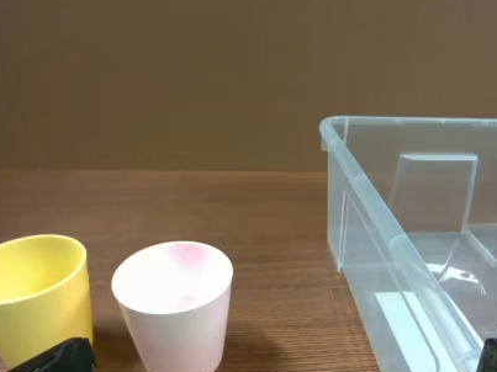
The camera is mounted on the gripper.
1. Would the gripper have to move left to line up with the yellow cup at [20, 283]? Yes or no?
yes
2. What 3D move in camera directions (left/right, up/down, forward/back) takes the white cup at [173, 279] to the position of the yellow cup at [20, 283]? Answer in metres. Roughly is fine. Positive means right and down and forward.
-0.11, +0.00, -0.01
